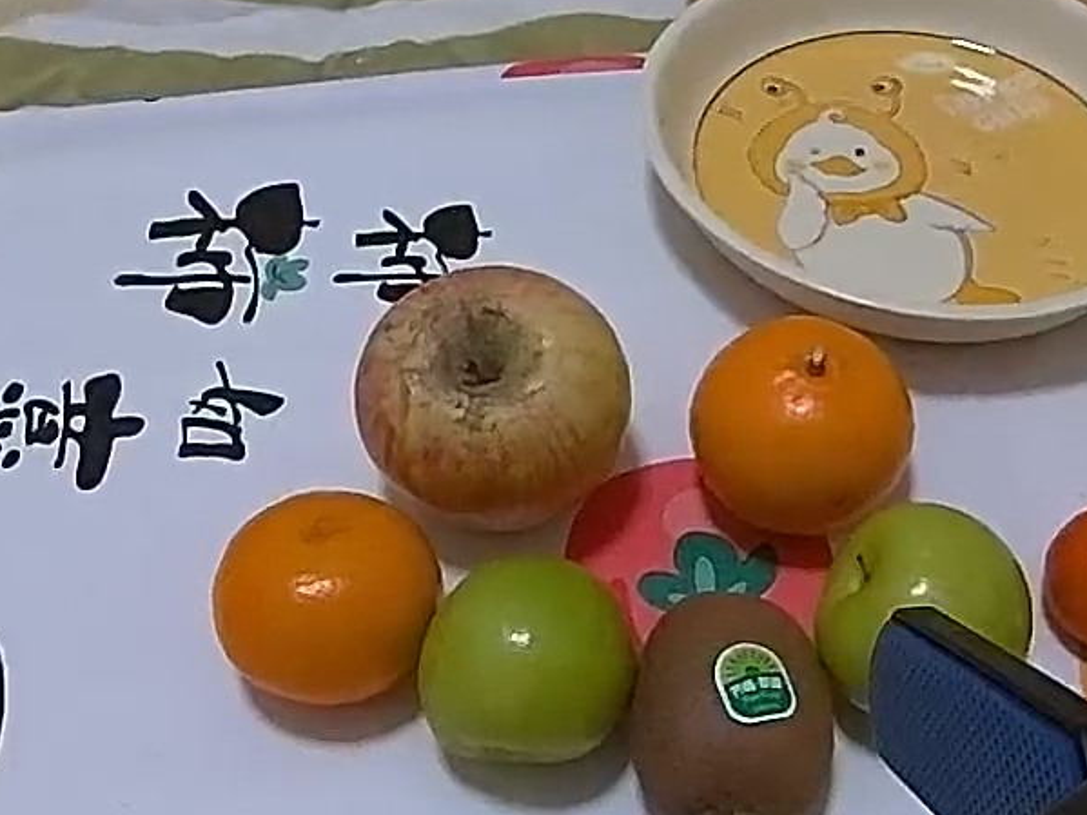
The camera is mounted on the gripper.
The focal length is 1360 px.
Prompt: To swap the places of the orange at x=329, y=585 and the green apple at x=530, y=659, which way in the image must the green apple move, right or left?
A) right B) left
Response: B

Prompt: With only leftward moves allowed in the camera's view, which of the green apple or the orange at x=329, y=585 should be moved to close the gap between them?
A) the green apple B) the orange
Response: A

